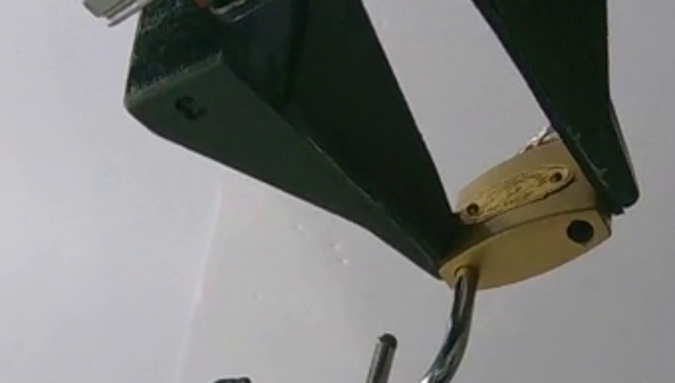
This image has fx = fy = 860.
(1) Give me the range from the camera to the surface at (477, 237). Reply in plain English.
Solution: From where the picture was taken, the surface at (477, 237) is about 17.6 cm away.
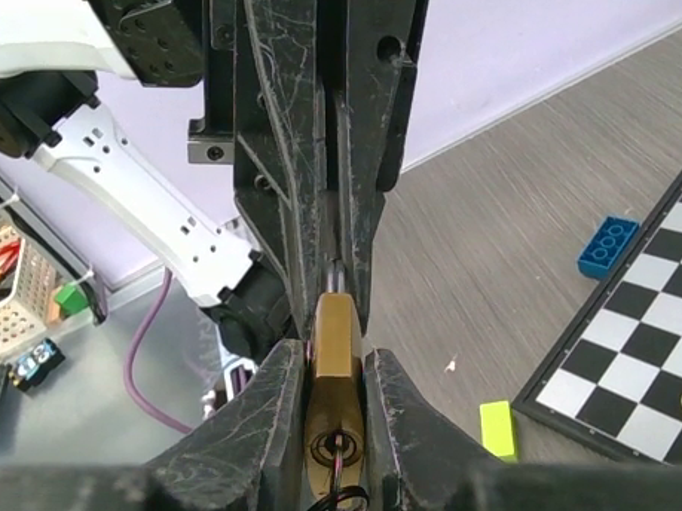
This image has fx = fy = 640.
(2) Give me the range from the camera to the surface at (421, 346). Reply in plain English.
Solution: From where the picture was taken, the surface at (421, 346) is about 64.0 cm away.
